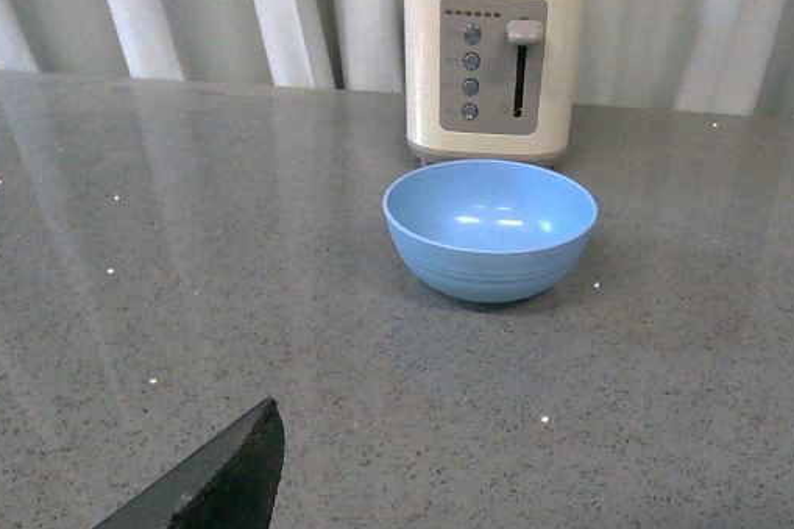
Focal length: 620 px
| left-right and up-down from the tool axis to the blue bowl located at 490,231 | 0.001 meters right, 0.122 meters down. |
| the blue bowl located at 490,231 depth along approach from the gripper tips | 0.342 meters. |
